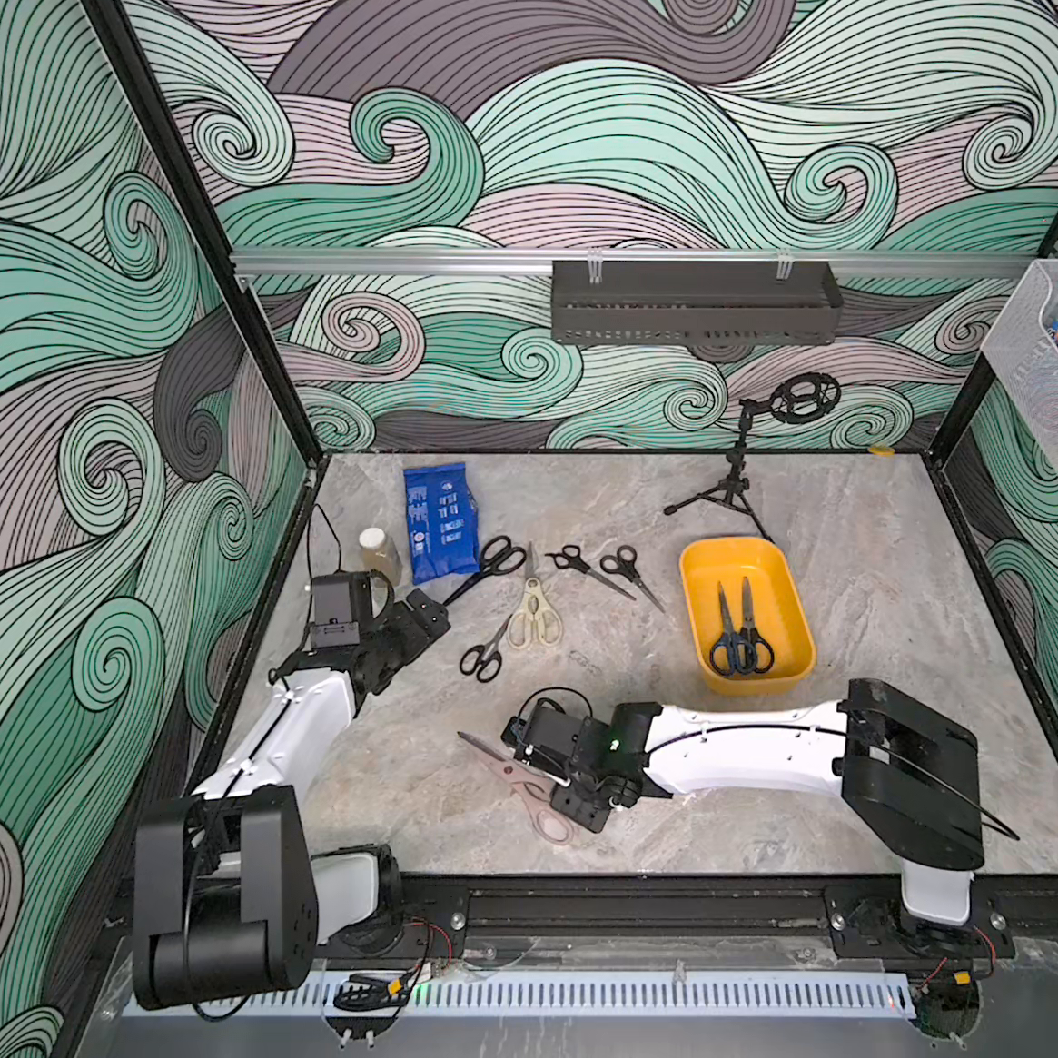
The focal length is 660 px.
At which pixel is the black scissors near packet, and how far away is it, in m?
(498, 557), 1.079 m
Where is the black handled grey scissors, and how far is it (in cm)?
(485, 662), 95.9 cm
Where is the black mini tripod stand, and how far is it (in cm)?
(794, 399), 95.3 cm
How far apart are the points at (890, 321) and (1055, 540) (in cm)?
41.6
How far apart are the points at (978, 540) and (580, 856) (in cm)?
86.5
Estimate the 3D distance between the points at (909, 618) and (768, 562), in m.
0.229
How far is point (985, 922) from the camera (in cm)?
74.4
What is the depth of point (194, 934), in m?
0.414
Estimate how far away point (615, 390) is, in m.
1.175
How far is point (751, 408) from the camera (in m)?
0.972
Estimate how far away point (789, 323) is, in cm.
91.4
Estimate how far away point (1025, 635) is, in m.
1.037
